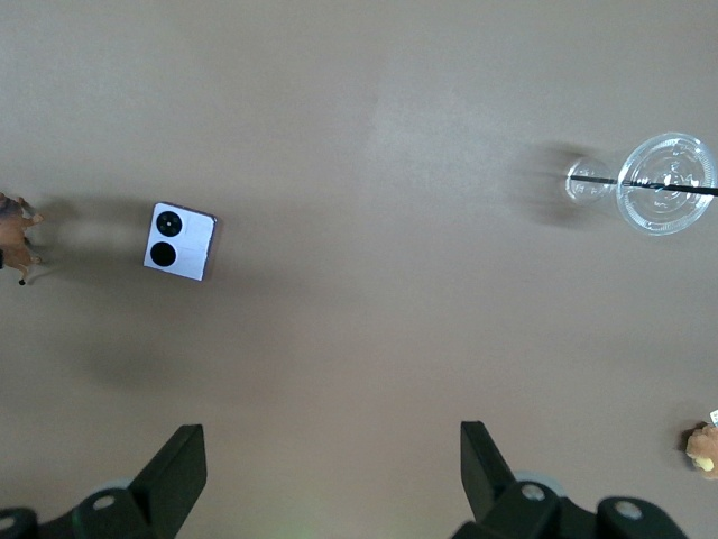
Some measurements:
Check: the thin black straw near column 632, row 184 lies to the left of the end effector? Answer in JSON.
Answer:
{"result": false}
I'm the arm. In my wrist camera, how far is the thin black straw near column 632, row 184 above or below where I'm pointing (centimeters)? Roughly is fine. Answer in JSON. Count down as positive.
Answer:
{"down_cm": -11}
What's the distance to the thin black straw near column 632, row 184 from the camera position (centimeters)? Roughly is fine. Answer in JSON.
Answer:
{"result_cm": 42}
